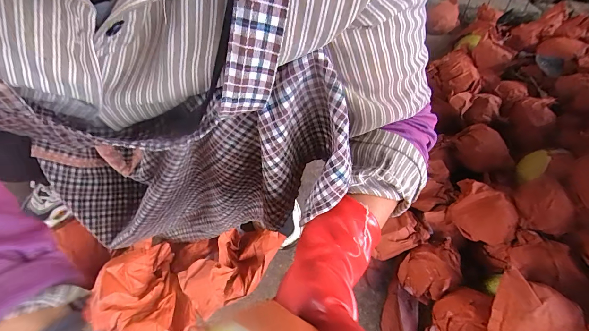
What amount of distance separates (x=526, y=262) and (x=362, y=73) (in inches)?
19.81

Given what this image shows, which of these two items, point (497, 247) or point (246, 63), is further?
point (497, 247)

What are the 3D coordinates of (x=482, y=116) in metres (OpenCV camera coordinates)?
(0.426, -0.111, 0.681)

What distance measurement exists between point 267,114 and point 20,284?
0.632ft

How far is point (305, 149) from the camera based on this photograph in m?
0.299

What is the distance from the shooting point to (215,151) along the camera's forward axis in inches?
11.37

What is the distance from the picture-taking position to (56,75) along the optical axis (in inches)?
7.52

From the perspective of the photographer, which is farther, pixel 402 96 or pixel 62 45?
pixel 402 96

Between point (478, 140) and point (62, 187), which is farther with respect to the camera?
point (478, 140)

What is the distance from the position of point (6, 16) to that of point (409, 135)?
30.0 centimetres

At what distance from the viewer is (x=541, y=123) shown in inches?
25.69

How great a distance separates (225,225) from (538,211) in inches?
20.28

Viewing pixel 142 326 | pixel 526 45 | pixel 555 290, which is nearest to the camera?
pixel 142 326

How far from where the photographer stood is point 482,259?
574mm

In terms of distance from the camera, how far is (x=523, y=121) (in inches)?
26.43

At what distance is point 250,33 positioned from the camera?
16.1 centimetres

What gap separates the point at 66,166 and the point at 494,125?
802 millimetres

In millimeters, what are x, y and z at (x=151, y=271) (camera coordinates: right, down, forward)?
(-235, 175, 492)

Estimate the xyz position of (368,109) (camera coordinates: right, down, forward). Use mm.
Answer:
(61, -47, 249)

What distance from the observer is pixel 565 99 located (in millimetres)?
797

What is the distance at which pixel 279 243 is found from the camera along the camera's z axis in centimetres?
55.6

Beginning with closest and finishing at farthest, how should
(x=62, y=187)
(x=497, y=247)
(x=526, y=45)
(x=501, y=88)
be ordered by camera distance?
1. (x=62, y=187)
2. (x=497, y=247)
3. (x=501, y=88)
4. (x=526, y=45)

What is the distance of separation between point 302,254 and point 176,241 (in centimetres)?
38.2
